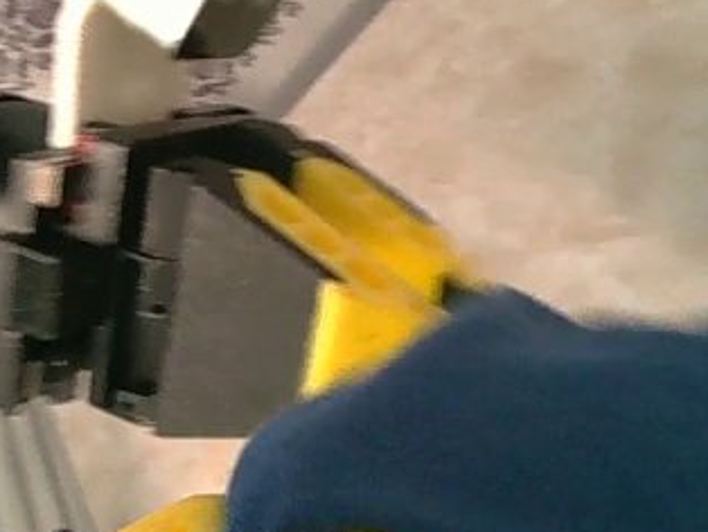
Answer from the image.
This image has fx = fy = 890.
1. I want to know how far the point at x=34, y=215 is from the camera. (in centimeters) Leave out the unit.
18.7
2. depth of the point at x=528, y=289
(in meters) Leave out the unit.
0.500
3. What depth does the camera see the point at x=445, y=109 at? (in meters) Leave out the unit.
0.630
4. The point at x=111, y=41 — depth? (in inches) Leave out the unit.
7.7
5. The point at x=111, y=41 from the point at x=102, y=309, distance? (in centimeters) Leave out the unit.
6.2
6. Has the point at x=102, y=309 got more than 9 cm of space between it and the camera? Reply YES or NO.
YES
